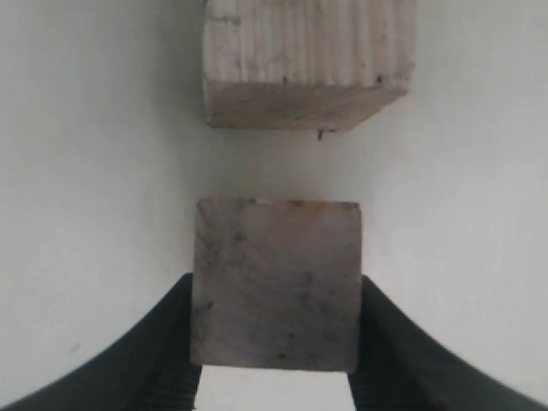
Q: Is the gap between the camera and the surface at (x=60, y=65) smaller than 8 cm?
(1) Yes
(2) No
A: 2
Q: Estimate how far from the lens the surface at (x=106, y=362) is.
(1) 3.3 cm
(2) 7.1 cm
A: 2
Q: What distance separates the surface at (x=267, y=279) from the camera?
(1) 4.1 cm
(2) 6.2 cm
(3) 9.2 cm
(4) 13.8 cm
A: 3
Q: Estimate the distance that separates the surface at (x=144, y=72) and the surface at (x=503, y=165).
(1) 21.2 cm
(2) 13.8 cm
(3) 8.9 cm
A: 2
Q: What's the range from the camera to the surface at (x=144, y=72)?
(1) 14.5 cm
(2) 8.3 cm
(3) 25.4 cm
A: 1
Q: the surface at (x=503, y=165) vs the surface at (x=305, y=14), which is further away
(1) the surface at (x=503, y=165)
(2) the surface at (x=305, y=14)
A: 1
